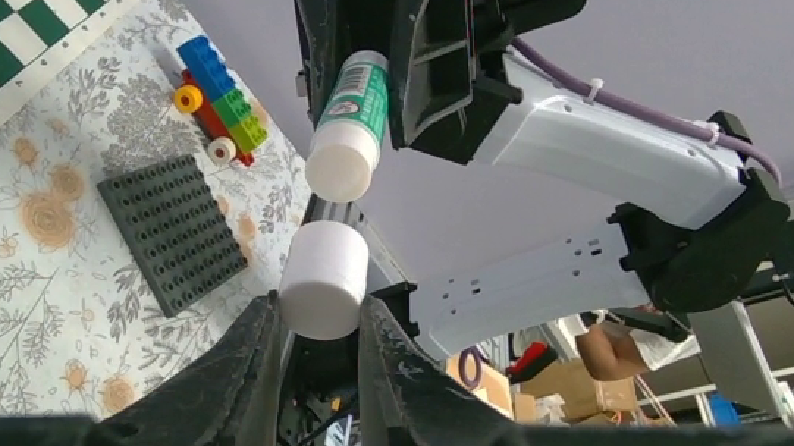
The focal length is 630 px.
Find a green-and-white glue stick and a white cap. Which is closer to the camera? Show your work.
Green-and-white glue stick: pixel (350, 122), depth ≈ 17.1 cm
White cap: pixel (325, 276), depth ≈ 13.7 cm
Depths: 13.7 < 17.1
Closer: white cap
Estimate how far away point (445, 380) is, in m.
0.09
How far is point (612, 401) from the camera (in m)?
3.34
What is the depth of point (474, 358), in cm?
102.2
